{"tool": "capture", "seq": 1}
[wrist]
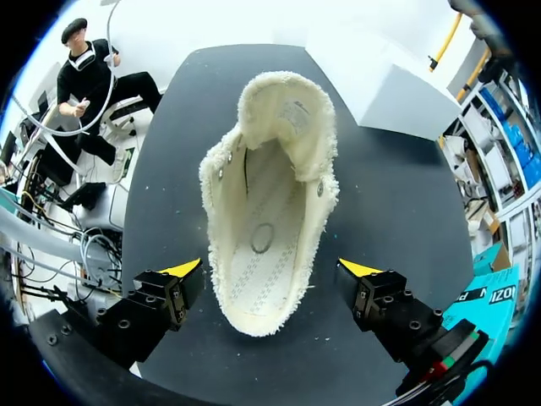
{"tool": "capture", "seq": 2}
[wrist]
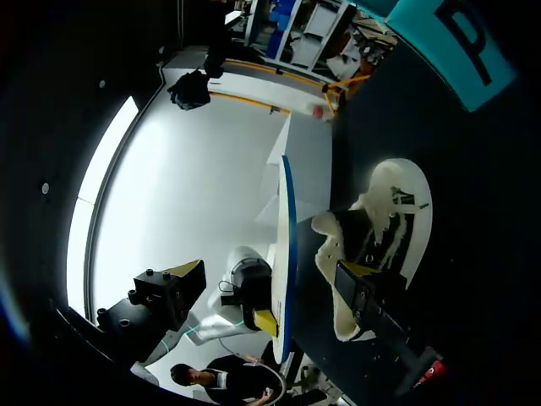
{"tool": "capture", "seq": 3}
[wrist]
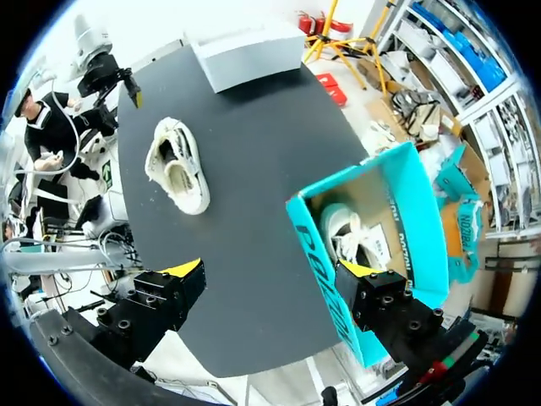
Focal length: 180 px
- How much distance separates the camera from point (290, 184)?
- I'd say 40.8 cm.
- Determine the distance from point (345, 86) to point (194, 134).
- Roughly 162.0 cm.
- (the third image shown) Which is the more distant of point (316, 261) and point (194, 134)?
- Point (194, 134).
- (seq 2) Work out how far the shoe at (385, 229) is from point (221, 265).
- ~158.1 cm
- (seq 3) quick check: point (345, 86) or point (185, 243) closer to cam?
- Point (185, 243), by the look of it.
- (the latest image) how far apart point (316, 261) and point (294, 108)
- Estimated: 38.9 cm.
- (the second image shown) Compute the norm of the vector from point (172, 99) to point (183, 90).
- My estimate is 22.3 cm.
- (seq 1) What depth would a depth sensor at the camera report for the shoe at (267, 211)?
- The camera is 19.2 cm from the shoe at (267, 211).
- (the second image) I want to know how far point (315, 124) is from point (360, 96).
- Approximately 16.8 cm.
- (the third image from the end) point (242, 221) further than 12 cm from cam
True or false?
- true
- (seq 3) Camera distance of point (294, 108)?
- Maybe 44.1 cm.
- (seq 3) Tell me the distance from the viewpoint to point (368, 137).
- Around 128.6 cm.
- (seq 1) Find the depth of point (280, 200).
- Somewhere near 19.8 cm.
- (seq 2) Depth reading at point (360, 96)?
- Roughly 36.9 cm.
